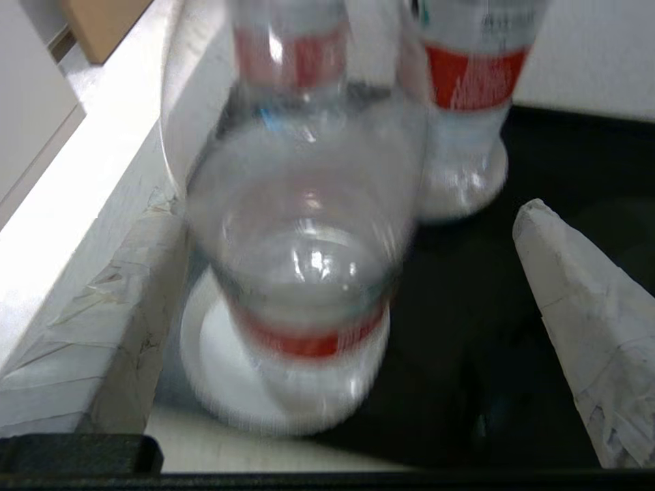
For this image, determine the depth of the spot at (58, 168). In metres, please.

approximately 1.278 m

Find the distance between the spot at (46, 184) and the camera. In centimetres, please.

approximately 124.4 cm

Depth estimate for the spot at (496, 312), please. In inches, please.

approximately 8.3 in

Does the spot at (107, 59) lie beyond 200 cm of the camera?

nope

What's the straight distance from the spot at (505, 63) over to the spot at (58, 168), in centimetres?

approximately 141.3 cm

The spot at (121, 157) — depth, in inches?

approximately 51.9 in

